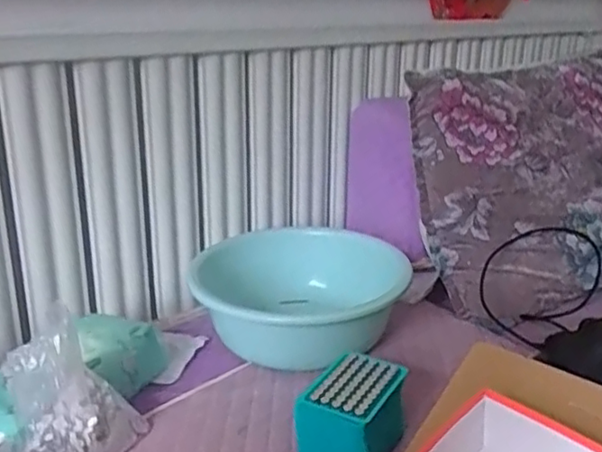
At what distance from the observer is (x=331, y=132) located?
129.4 cm

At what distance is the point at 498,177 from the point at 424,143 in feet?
0.482

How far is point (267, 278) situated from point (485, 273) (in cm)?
37.4

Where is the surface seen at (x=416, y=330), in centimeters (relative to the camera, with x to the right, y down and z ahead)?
(19.5, 17.5, 107.4)

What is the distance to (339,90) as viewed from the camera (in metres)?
1.254

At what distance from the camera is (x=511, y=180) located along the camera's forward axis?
43.33 inches

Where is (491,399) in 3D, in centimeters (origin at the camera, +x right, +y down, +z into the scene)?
(21.9, 19.8, 73.3)

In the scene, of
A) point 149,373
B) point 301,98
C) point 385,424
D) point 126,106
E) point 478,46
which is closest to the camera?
point 385,424

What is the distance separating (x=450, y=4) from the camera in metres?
1.366

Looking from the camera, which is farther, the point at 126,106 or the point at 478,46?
the point at 478,46

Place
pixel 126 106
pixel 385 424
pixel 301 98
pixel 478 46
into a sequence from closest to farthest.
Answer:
pixel 385 424, pixel 126 106, pixel 301 98, pixel 478 46

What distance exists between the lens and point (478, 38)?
4.892 feet

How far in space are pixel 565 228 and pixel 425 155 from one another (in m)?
0.314

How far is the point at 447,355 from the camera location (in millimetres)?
1056

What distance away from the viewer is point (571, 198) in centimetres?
116.2

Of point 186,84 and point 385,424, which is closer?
point 385,424

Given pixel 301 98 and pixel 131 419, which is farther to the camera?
pixel 301 98

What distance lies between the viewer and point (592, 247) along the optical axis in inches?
46.18

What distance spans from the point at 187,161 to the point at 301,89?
24.9cm

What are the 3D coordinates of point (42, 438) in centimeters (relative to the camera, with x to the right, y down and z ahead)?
(-29.6, 24.4, 76.9)

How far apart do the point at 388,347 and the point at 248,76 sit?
502 millimetres

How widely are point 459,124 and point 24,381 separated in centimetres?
74.4

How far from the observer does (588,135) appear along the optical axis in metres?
1.200
